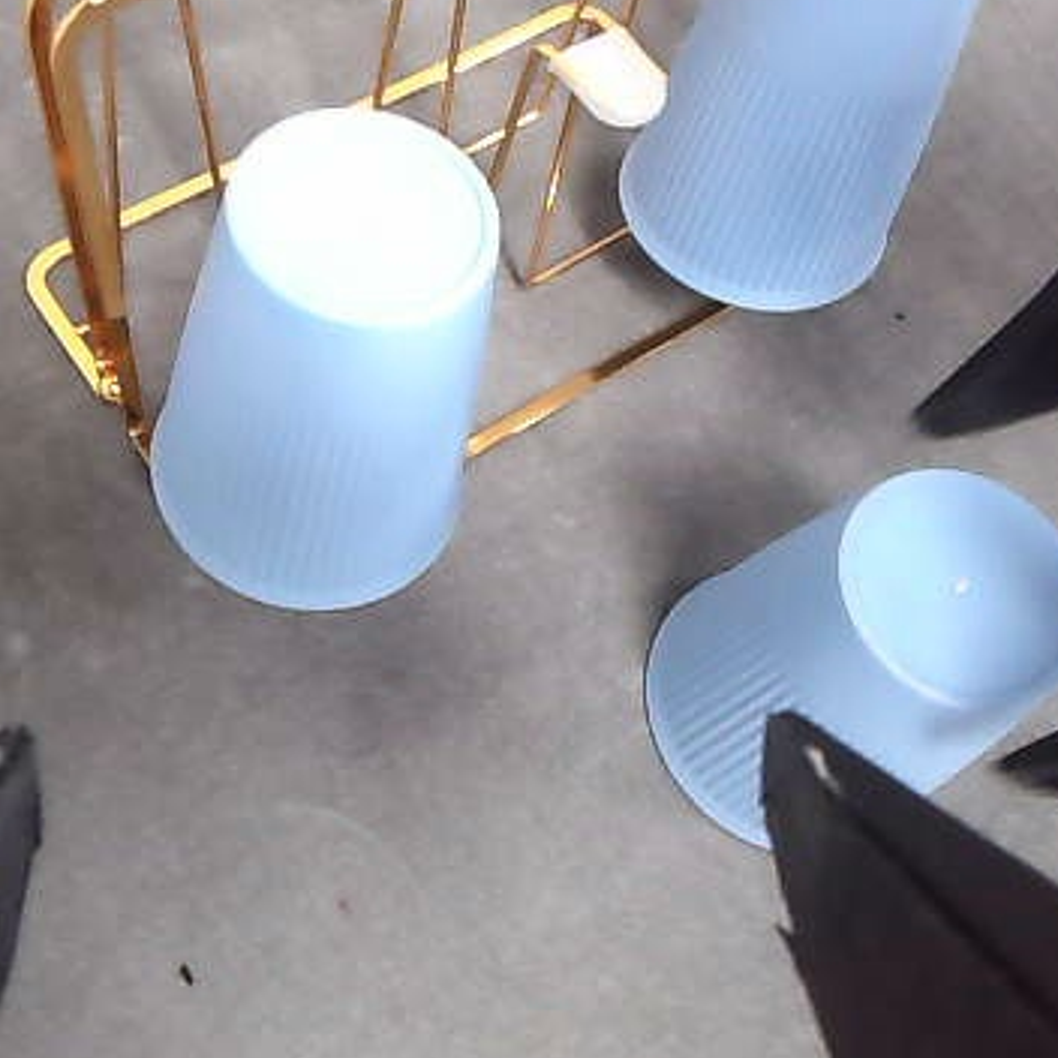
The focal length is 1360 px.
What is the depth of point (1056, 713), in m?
0.410
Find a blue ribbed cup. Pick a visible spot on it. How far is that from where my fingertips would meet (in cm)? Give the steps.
Where the fingertips would meet: at (415, 762), depth ≈ 12.3 cm
Blue ribbed cup: at (764, 184), depth ≈ 37.2 cm
Forward = object depth − fingertip depth = 37.2 − 12.3 = 24.9 cm
Right of the fingertips ≈ 9.7 cm
Down from the fingertips ≈ -9.8 cm
Straight-line distance = √(forward² + right² + down²) = √(24.9² + 9.7² + (-9.8)²) = 28.5 cm
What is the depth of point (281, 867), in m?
0.366
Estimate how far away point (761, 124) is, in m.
0.362
